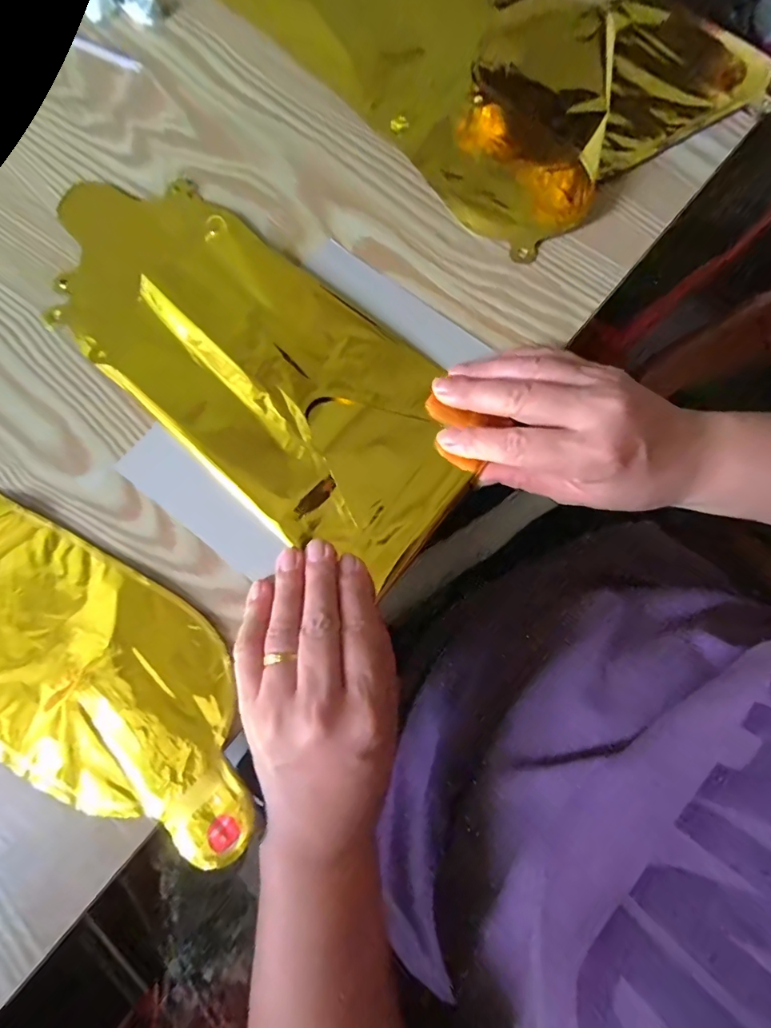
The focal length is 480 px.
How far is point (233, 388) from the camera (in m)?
0.277
